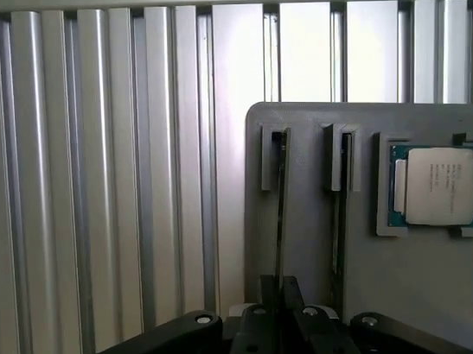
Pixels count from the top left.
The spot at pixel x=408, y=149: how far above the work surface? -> 2.1 centimeters
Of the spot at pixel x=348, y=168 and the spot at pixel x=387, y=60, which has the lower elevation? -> the spot at pixel x=387, y=60
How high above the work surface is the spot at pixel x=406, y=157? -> 2.1 centimeters
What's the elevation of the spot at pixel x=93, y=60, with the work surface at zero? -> 0.0 centimeters
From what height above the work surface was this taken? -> 20.5 centimeters
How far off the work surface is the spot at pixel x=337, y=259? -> 1.5 centimeters
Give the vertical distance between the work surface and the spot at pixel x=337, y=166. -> 2.8 centimeters
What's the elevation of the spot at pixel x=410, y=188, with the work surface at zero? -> 2.1 centimeters
